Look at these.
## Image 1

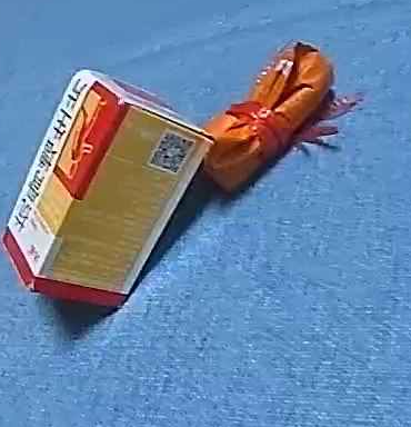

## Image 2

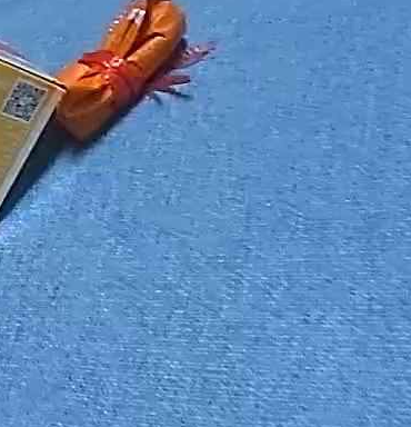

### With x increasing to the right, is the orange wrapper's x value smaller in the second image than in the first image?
yes

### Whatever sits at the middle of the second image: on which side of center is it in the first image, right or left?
right

